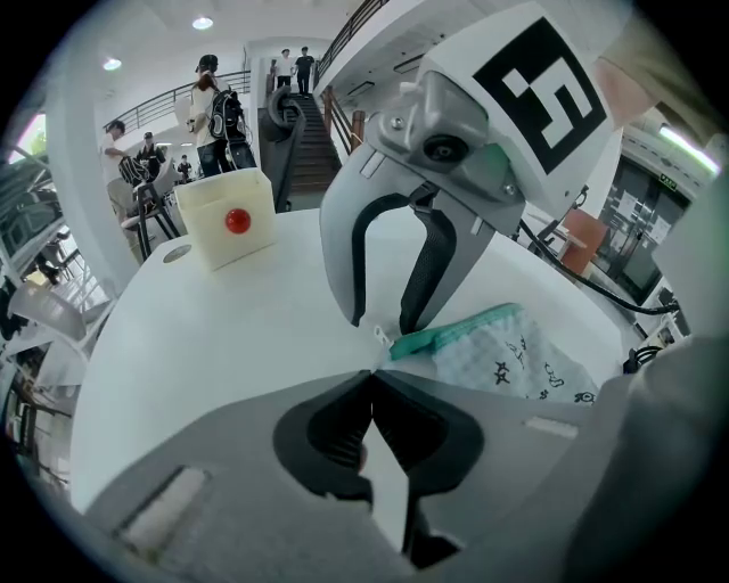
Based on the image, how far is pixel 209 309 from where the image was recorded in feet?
0.457

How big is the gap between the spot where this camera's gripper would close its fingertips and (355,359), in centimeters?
2.0

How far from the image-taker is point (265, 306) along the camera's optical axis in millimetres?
151

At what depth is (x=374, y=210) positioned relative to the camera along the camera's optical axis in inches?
4.11

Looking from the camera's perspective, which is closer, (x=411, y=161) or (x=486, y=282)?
(x=411, y=161)

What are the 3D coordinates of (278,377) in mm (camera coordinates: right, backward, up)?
(-63, -105, -65)

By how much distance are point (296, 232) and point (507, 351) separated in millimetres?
315

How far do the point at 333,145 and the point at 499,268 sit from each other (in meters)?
3.864

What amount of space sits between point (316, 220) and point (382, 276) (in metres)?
0.205

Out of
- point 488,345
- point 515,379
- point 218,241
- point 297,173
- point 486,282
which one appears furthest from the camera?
point 297,173

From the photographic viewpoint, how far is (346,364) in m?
0.118

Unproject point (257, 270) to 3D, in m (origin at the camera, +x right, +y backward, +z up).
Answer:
(-0.135, -0.191, 0.019)

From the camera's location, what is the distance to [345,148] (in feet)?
8.283

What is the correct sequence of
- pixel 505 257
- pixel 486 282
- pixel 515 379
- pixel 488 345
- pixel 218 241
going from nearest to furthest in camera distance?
1. pixel 515 379
2. pixel 488 345
3. pixel 218 241
4. pixel 486 282
5. pixel 505 257

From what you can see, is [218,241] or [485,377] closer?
[485,377]

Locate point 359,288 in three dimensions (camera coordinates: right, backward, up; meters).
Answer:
(-0.006, -0.121, -0.002)

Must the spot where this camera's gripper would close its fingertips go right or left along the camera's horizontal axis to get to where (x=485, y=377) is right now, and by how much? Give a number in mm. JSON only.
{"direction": "right", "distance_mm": 71}

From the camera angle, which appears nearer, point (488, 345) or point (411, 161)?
point (411, 161)

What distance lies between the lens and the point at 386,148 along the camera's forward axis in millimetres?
87

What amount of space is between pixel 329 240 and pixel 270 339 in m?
0.094

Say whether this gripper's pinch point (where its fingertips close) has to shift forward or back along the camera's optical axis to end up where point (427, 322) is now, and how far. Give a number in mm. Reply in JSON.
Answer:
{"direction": "forward", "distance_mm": 22}

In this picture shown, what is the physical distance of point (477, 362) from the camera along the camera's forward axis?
0.339 feet

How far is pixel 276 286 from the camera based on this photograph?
0.173 m

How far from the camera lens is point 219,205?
149mm

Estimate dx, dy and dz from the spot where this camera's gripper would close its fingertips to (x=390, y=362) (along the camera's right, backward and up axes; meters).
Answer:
(0.009, -0.010, -0.003)

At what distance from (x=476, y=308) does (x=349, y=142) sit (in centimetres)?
324.6

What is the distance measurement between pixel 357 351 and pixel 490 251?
318 mm
